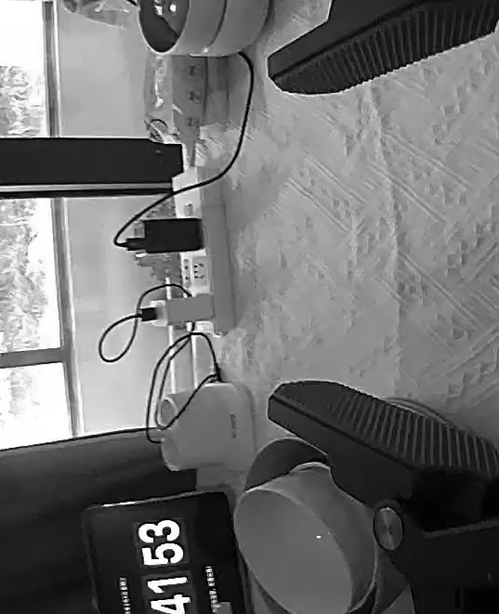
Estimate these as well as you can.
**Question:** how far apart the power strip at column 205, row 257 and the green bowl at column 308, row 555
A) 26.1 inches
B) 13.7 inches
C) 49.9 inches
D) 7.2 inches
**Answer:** B)

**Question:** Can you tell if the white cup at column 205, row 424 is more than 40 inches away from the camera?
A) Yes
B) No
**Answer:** B)

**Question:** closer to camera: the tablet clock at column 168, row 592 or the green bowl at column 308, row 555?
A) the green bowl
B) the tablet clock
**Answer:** A)

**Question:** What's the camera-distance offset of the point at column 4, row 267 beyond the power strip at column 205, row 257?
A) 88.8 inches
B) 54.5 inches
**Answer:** B)

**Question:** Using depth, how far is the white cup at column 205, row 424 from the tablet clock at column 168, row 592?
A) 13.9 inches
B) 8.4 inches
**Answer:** B)

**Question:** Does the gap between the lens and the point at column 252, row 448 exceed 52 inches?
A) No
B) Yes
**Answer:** A)

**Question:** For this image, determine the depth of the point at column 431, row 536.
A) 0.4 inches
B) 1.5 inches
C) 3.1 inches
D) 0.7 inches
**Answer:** C)

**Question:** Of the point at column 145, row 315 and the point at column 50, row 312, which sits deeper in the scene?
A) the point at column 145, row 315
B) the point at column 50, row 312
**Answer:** B)

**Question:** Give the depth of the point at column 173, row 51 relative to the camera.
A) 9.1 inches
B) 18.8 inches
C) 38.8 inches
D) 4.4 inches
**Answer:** B)

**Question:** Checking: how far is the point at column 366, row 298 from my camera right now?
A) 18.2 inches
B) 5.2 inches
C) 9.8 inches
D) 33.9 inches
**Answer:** A)

